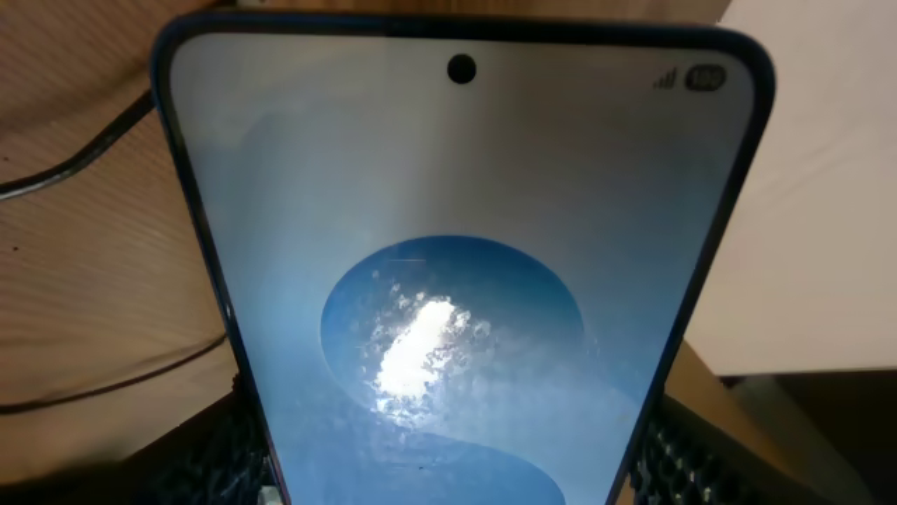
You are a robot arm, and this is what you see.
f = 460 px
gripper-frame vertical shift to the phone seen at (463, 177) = Up by 5 cm
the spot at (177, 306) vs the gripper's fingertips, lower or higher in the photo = Higher
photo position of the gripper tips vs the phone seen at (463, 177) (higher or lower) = Lower
